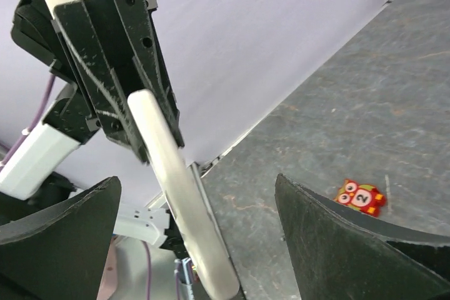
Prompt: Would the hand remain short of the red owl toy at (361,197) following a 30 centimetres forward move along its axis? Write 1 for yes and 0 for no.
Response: 0

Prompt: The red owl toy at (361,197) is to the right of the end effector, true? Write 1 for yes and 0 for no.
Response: 1

